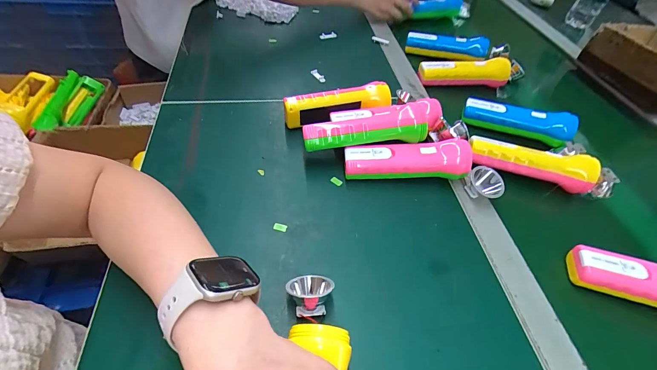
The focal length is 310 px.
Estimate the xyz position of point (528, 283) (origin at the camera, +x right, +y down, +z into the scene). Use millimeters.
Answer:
(210, 103, 328)

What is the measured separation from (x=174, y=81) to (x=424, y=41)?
474mm

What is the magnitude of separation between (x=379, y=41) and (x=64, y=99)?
0.618m

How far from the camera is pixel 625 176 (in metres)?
0.617

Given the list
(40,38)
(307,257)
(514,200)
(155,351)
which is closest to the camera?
(155,351)

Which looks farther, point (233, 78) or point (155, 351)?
point (233, 78)

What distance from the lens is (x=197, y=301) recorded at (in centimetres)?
19.8

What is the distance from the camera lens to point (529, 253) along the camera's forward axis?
1.489 feet

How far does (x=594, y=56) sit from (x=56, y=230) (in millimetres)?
844

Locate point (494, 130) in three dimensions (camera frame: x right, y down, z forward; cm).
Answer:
(24.4, -8.1, 46.1)

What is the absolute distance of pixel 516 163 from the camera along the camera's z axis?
40.1 centimetres

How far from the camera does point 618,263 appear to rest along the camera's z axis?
0.317m

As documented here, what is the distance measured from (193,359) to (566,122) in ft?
1.703

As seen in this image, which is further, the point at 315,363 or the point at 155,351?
the point at 155,351

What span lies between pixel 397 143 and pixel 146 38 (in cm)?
64.1

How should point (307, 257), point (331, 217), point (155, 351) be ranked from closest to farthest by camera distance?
point (155, 351) → point (307, 257) → point (331, 217)

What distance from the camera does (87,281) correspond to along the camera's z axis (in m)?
0.483

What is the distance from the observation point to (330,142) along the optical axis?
38.6 cm

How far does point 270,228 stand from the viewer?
1.153ft

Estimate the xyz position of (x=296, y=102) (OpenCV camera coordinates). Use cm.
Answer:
(-4.5, -11.5, 43.7)

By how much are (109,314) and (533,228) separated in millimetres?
509

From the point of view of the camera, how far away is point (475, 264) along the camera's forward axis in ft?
1.101

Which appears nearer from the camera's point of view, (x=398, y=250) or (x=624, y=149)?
(x=398, y=250)
